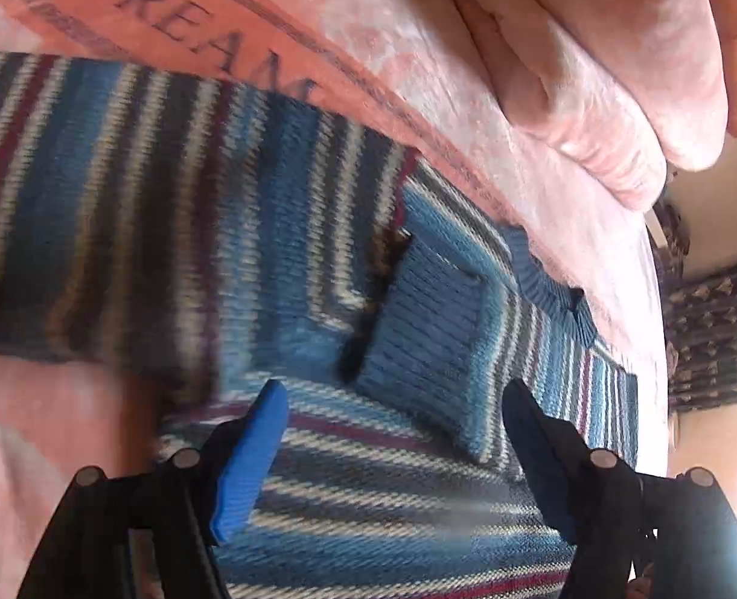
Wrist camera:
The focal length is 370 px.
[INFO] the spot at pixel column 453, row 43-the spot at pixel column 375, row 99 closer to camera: spot at pixel column 375, row 99
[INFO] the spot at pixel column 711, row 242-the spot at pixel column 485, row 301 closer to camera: spot at pixel column 485, row 301
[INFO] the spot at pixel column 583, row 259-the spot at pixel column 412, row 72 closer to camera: spot at pixel column 412, row 72
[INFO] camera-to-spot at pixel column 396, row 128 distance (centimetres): 25
